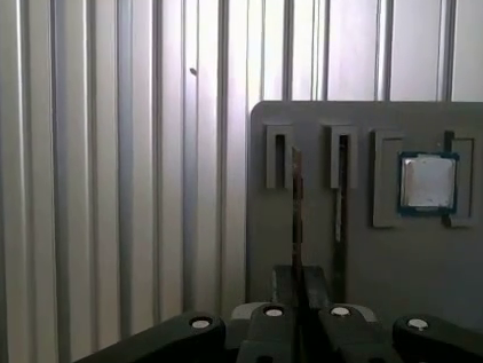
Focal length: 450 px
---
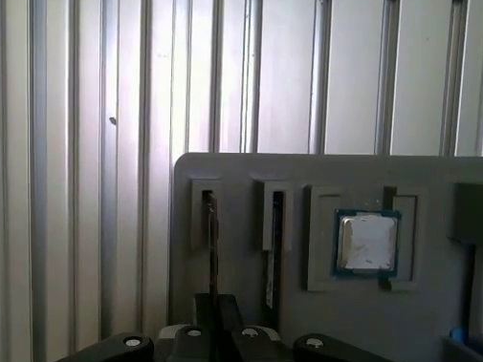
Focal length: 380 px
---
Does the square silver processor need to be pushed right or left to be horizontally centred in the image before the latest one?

Left.

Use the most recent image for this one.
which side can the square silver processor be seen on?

Right.

